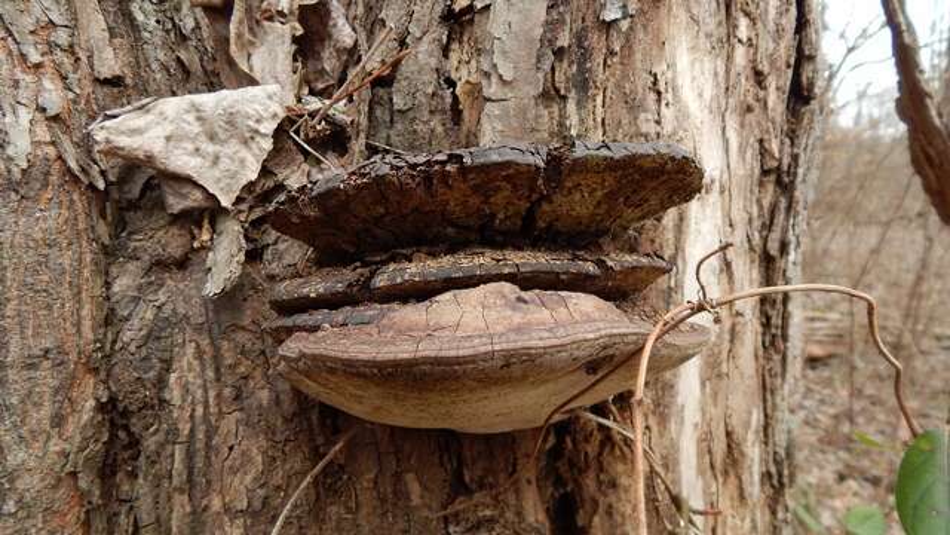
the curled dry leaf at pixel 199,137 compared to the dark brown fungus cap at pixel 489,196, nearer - the dark brown fungus cap
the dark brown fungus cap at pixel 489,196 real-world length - 157 millimetres
